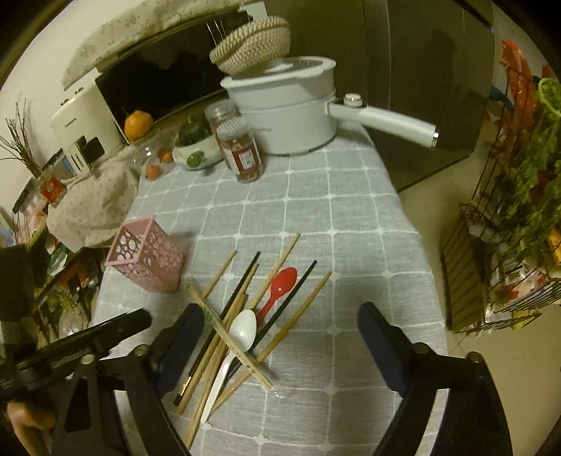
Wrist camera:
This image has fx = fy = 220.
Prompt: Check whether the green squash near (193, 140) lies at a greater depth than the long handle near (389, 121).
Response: Yes.

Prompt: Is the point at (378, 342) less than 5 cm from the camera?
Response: No.

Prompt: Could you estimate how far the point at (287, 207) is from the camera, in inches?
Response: 13.6 in.

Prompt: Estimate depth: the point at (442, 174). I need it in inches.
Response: 29.0 in.

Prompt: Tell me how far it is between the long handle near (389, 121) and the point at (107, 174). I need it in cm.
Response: 75.8 cm.

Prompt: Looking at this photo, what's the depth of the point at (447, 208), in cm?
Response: 64.2 cm.

